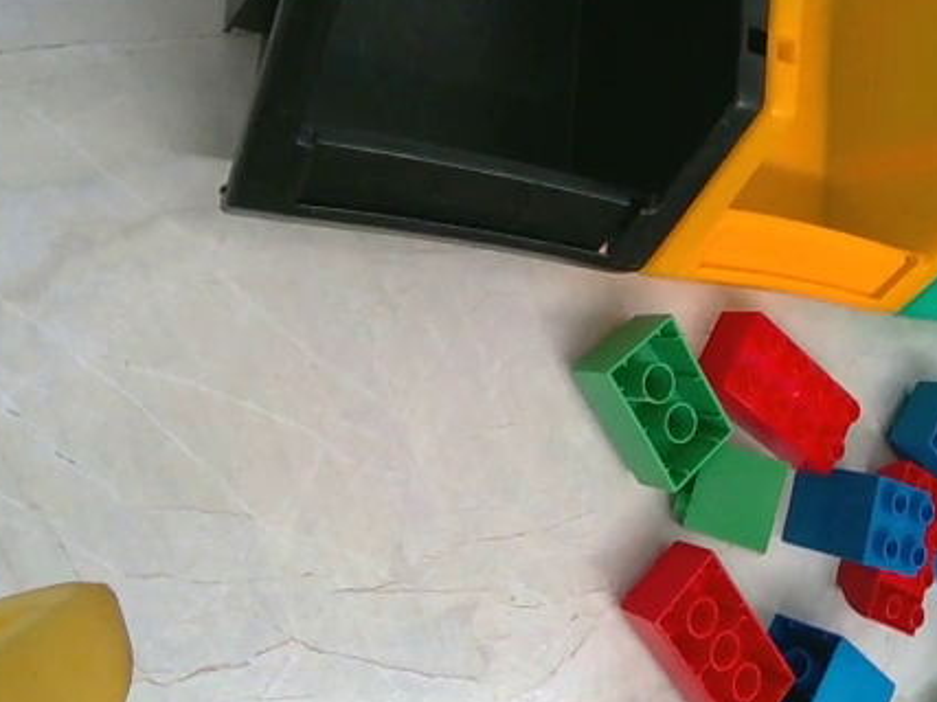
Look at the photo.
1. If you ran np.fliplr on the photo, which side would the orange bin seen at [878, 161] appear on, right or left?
Left.
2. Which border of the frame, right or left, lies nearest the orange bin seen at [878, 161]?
Right.
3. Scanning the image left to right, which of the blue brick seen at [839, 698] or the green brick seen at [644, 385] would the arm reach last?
The blue brick.
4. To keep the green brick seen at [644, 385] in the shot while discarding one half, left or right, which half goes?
Left.
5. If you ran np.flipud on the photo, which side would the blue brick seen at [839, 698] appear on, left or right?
Right.
